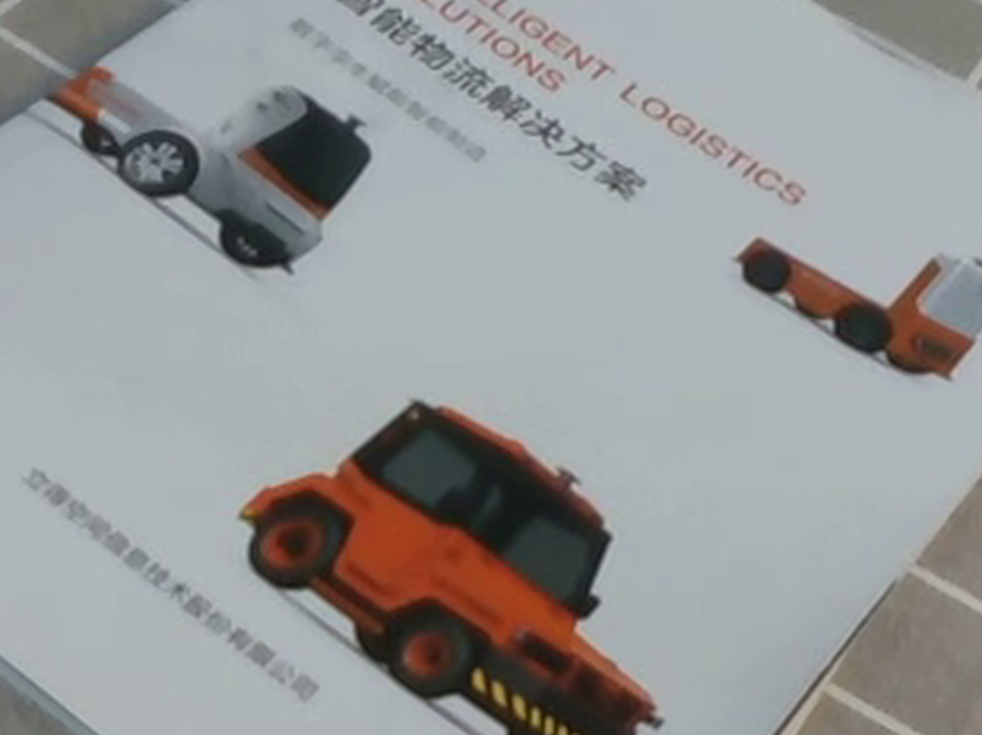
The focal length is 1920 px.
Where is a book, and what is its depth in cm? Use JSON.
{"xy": [435, 388], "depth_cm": 41.3}
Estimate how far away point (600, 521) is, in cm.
40.0
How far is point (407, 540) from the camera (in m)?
0.388
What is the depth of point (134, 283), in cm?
41.4
